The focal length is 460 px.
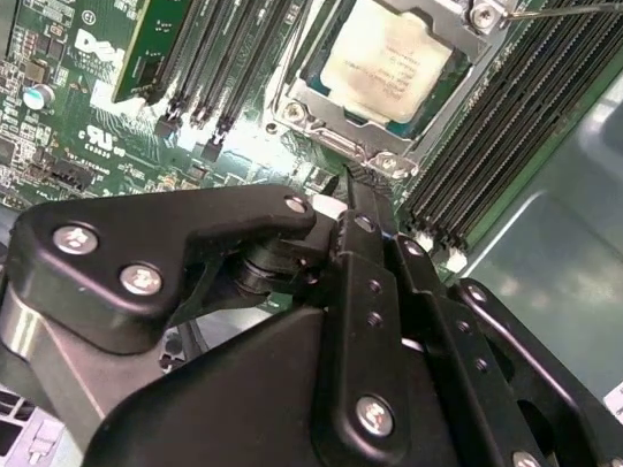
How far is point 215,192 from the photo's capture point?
10.2cm

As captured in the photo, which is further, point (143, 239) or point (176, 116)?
point (176, 116)

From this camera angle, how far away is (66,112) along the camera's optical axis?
196 mm

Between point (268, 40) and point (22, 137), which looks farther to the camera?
point (22, 137)

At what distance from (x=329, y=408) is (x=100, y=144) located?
0.599 feet

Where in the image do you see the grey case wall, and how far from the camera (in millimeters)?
[606, 211], 169 millimeters

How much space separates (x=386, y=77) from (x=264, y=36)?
51mm

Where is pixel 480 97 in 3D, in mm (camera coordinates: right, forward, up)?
(73, 192, 59)

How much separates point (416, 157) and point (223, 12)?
0.100 m

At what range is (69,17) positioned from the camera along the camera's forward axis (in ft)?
0.580

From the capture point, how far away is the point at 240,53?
18.2 centimetres

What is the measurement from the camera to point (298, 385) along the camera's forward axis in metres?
0.071

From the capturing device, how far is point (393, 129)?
19.4cm

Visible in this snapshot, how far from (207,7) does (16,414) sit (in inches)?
7.81

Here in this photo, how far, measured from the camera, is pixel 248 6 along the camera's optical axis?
17.3cm

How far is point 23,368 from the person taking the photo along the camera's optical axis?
7.5 centimetres

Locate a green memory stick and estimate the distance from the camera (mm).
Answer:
[151,15], 149 mm

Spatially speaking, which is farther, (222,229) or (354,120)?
(354,120)

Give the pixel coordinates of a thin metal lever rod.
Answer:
(587, 9)

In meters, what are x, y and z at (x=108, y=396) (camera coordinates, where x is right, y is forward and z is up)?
(-0.027, 0.063, -0.022)
